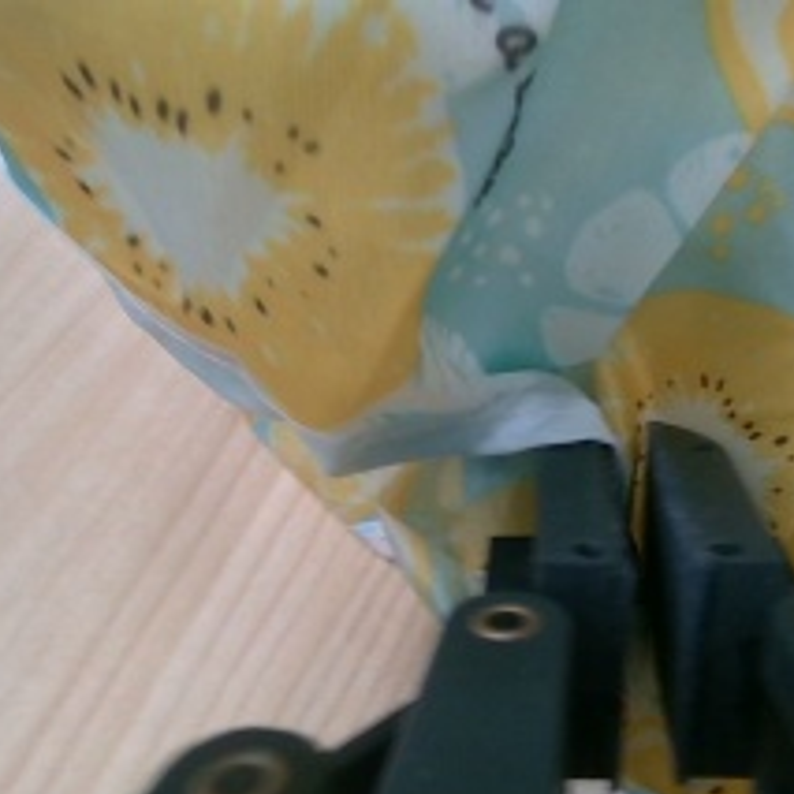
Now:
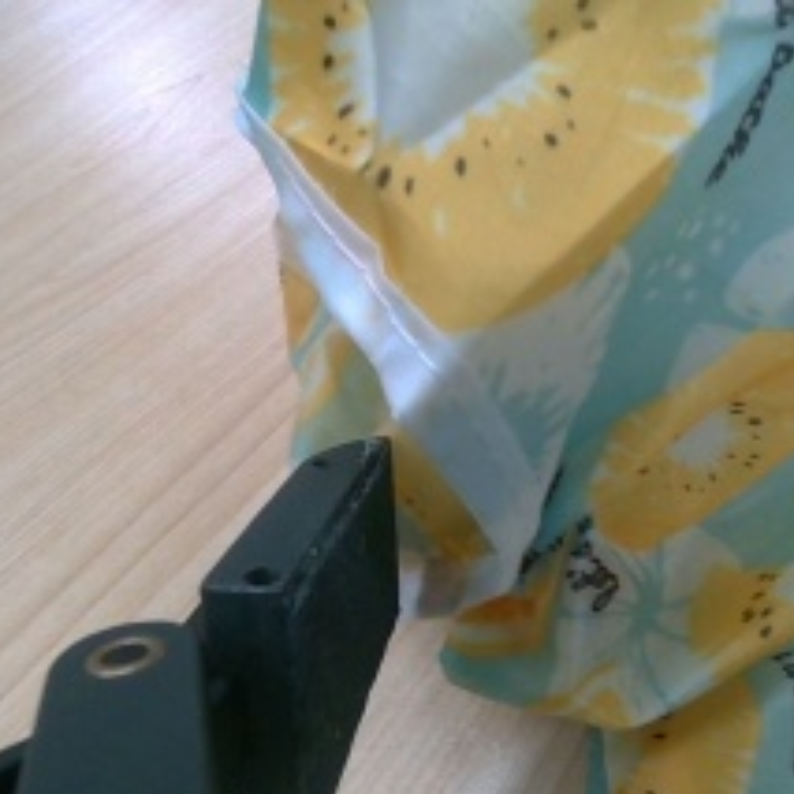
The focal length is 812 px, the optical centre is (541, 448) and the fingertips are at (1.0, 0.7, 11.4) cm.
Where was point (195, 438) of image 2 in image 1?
[157, 515]
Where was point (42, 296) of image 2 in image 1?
out of view
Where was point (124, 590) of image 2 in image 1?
[117, 698]
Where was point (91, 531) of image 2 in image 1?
[74, 641]
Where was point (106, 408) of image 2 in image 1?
[67, 504]
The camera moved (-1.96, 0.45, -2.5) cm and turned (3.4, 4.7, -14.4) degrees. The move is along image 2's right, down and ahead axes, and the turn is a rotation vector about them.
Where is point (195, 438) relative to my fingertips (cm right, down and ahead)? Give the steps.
Match in image 1: (157, 515)
Lens distortion: small
Without the rotation = (157, 515) rotated by (-3.4, -4.7, 14.4) degrees = (60, 456)
Disparity in x = 60 − 195 = -135 px
Pixels from centre = 60 − 541 = -481 px
Depth = (focal length × move right − pixels from centre × move ahead) / disparity = (812 × (-1.96) − (-481) × (-2.5)) / (-135) = (-1591.52 − 1202.5) / (-135) = -2794.02 / (-135) = 20.7 cm
Right of the camera = (x − centre x) × depth / focal length = (195 − 541) × 20.7 / 812 = -8.8 cm
Down from the camera = (y − centre y) × depth / focal length = (438 − 448) × 20.7 / 812 = -0.3 cm
Offset = (right, down, depth) − fingertips = (-8.8, -0.3, 20.7) − (1.0, 0.7, 11.4) = (-9.8, -1.0, 9.3) cm
Is that point where the fingertips would close? no
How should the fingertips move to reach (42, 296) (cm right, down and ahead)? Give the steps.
Match in image 1: out of view, so can't triangulate
Depth by eye ≈ 25.1 cm
Right of the camera ≈ -15.6 cm
Down from the camera ≈ -4.7 cm
Offset = (right, down, depth) − fingertips = (-15.6, -4.7, 25.1) − (1.0, 0.7, 11.4) = (-16.6, -5.4, 13.7) cm
Is that point where the fingertips would close? no
